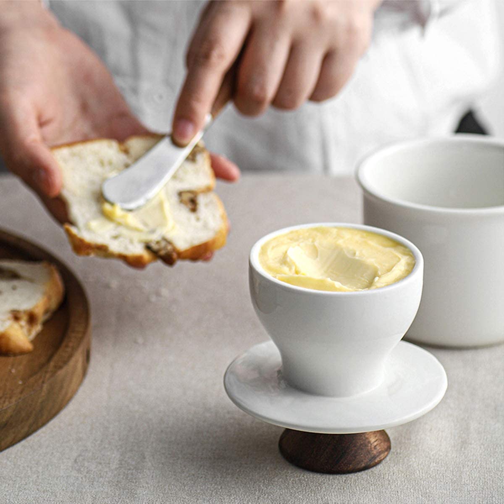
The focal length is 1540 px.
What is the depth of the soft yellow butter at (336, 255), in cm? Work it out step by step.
Edges: (257, 256), (414, 263)
Actual span ~ 7.5 cm
Span in the image = sqrt((414 - 257)**2 + (263 - 256)**2) = 157 px
Distance = focal length * actual span / span in the image = 1540 * 7.5 / 157 = 73.6 cm
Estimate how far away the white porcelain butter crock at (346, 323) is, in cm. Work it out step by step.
Edges: (248, 287), (423, 287)
Actual span ~ 8.1 cm
Span in the image = 423 - 248 = 175 px
Distance = focal length * actual span / span in the image = 1540 * 8.1 / 175 = 71.3 cm
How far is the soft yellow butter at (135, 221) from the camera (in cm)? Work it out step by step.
Edges: (87, 223), (172, 216)
Actual span ~ 4.9 cm
Span in the image = sqrt((172 - 87)**2 + (223 - 216)**2) = 85 px
Distance = focal length * actual span / span in the image = 1540 * 4.9 / 85 = 88.8 cm
